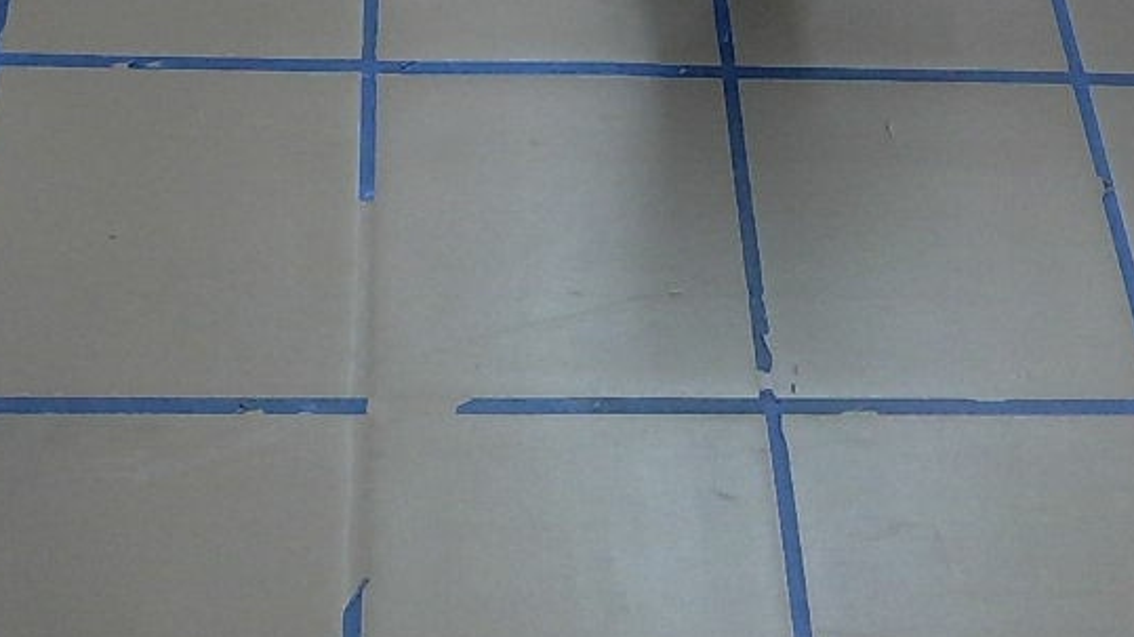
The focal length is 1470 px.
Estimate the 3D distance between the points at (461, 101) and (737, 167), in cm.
18.3
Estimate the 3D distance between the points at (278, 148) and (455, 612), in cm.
31.6
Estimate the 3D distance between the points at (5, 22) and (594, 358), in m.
0.45
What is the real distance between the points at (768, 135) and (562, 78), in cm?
14.0
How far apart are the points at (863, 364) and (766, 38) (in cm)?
24.0
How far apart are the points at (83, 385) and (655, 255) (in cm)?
35.2
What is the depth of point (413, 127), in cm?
94.6
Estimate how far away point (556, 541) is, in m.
0.82
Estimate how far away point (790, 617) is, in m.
0.80
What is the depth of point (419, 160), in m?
0.94
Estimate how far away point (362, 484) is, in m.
0.83
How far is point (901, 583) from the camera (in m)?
0.82
